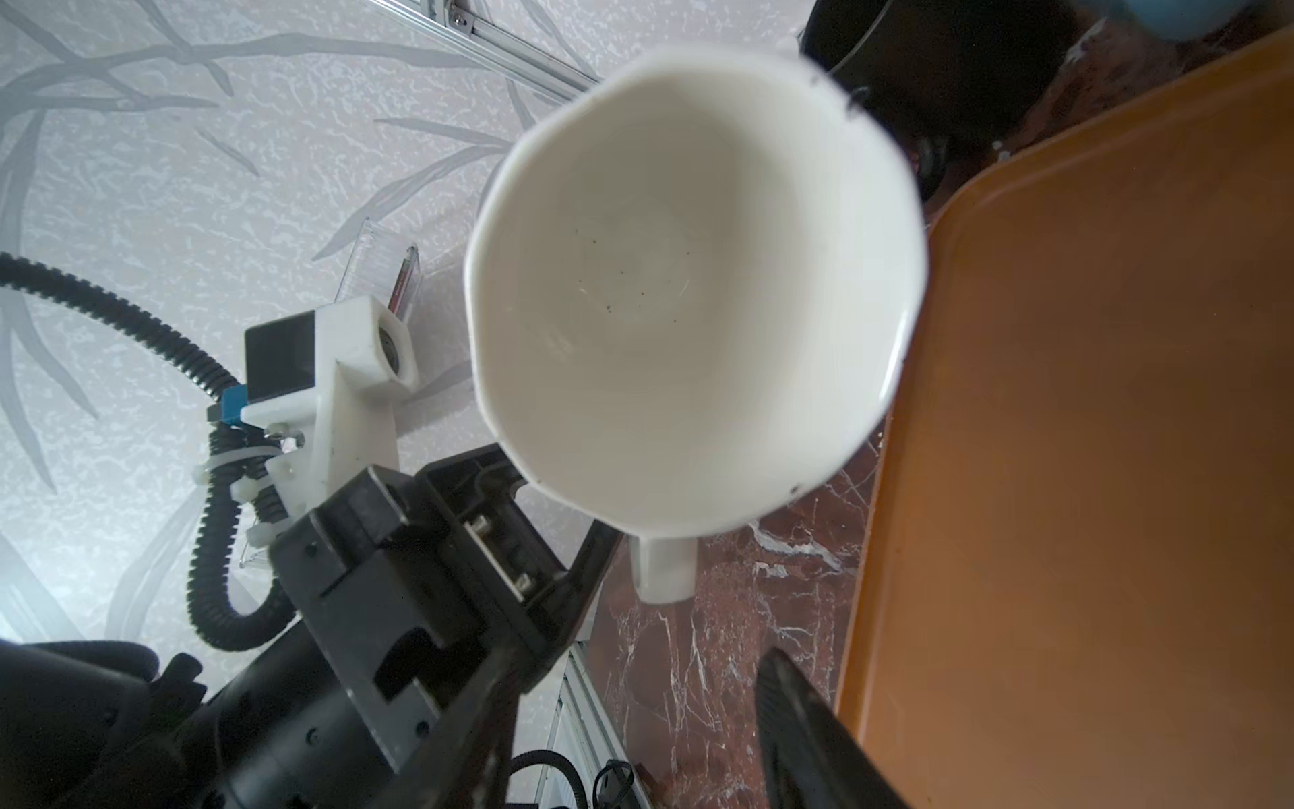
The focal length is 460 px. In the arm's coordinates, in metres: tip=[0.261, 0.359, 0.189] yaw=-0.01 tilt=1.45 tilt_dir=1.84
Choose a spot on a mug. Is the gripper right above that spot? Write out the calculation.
Mug: at (945, 65)
Spot straight below the gripper: (1128, 744)
Error right in the picture ≈ 0.116 m, after correcting for the viewing angle (in raw pixels, the point is left of the landing spot)
Error up in the picture ≈ 0.225 m
Picture right, in the arm's axes = (cos(yaw), sin(yaw)) = (cos(-0.01), sin(-0.01)) = (1.000, -0.010)
Picture up, in the arm's axes = (-sin(yaw), cos(yaw)) = (0.010, 1.000)
Move = error right × picture right + error up × picture up = 0.116 × (1.000, -0.010) + 0.225 × (0.010, 1.000) = (0.118, 0.224) m
Goal = tip + move = (0.261, 0.359) + (0.118, 0.224) = (0.379, 0.583) m
Distance to move = √(0.118² + 0.224²) = 0.253 m
Lined up (within 0.02 m)? 0.253 ≥ 0.02, so no
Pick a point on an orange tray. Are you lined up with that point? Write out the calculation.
Orange tray: at (1071, 650)
Spot straight below the gripper: (1128, 744)
Error right in the picture ≈ 0.001 m
Error up in the picture ≈ 0.026 m
Picture right, in the arm's axes = (cos(yaw), sin(yaw)) = (cos(-0.01), sin(-0.01)) = (1.000, -0.010)
Picture up, in the arm's axes = (-sin(yaw), cos(yaw)) = (0.010, 1.000)
Move = error right × picture right + error up × picture up = 0.001 × (1.000, -0.010) + 0.026 × (0.010, 1.000) = (0.001, 0.026) m
Goal = tip + move = (0.261, 0.359) + (0.001, 0.026) = (0.262, 0.385) m
Distance to move = √(0.001² + 0.026²) = 0.026 m
Lined up (within 0.02 m)? 0.026 ≥ 0.02, so no
